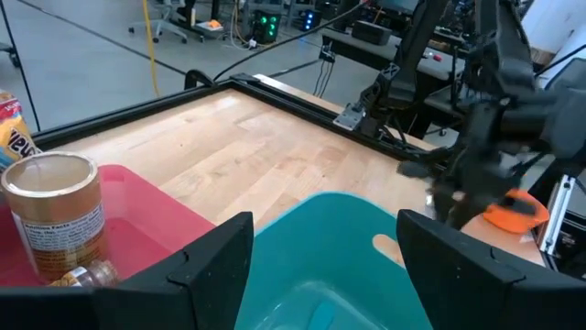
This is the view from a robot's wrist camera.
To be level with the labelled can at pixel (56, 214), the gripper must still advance 98 millimeters.
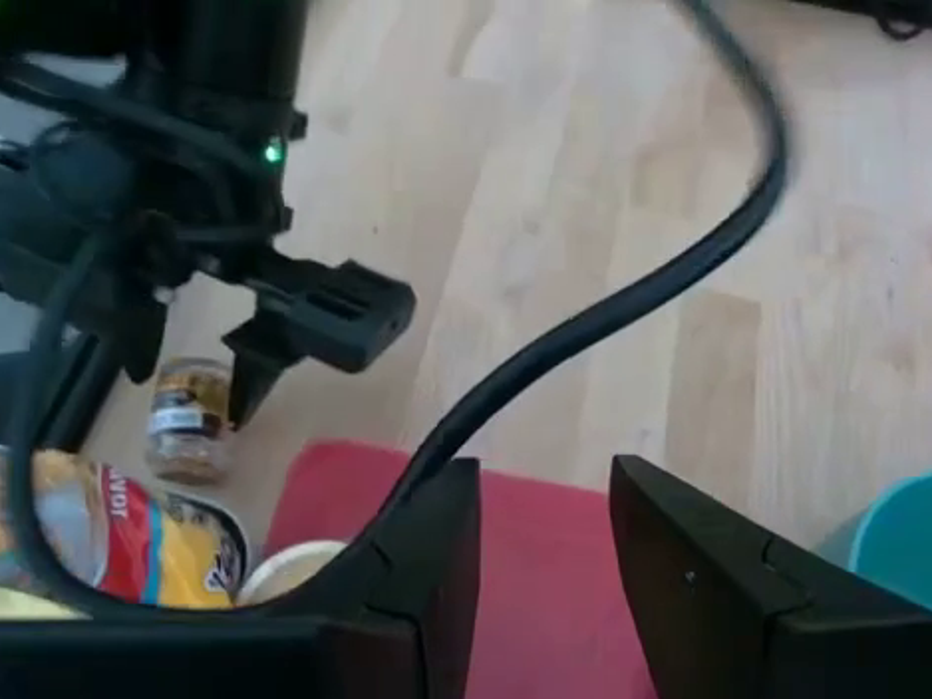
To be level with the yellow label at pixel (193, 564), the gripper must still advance 67 millimeters.
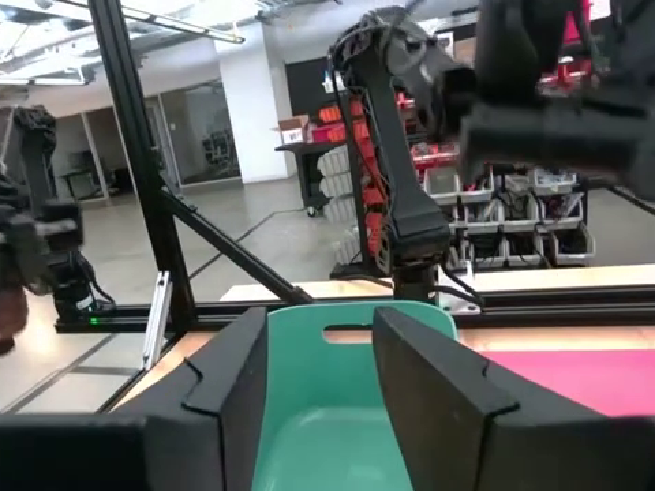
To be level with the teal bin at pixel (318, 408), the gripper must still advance 278 millimeters.
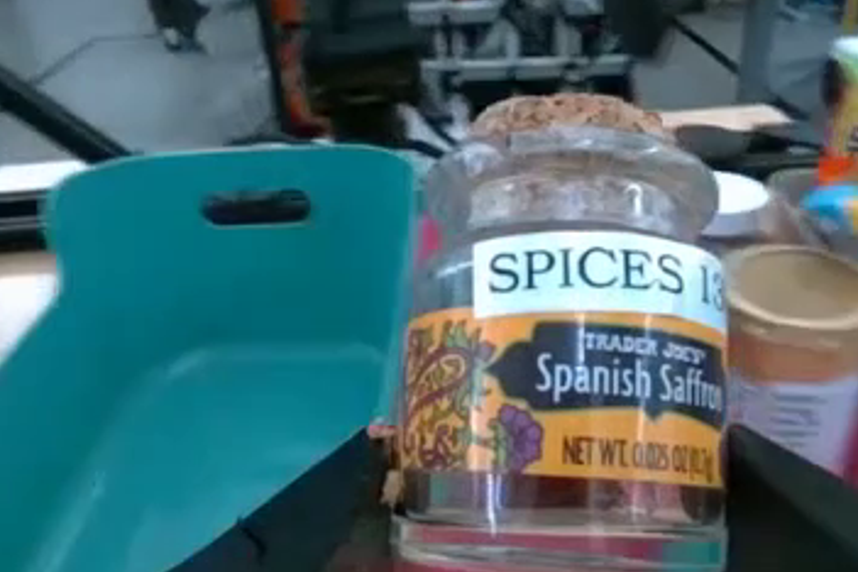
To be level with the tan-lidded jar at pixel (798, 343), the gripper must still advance 156 millimeters.
